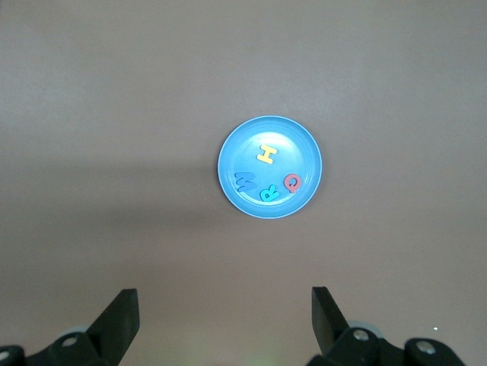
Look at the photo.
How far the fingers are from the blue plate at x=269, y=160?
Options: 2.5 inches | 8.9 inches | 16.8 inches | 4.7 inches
16.8 inches
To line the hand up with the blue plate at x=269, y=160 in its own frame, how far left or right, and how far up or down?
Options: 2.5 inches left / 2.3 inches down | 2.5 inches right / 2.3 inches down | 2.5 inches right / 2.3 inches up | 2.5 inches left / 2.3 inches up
2.5 inches right / 2.3 inches up
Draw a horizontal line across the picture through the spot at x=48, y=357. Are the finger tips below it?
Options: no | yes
no
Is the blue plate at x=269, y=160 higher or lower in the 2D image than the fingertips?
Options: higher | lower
higher
